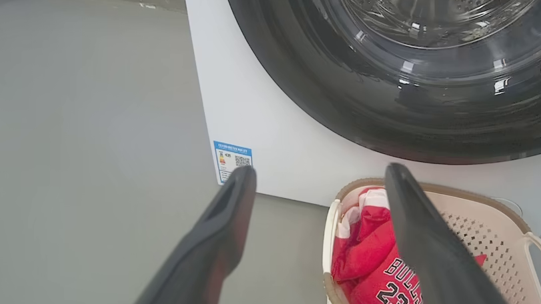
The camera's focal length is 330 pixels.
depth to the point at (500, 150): 36.4 cm.
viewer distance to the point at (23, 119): 80.8 cm.
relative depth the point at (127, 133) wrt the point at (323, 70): 40.5 cm.
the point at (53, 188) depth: 68.9 cm.
